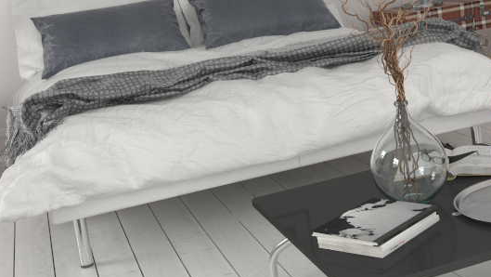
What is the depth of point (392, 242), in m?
2.052
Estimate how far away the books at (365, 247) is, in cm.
205.5
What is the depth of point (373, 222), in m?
2.054
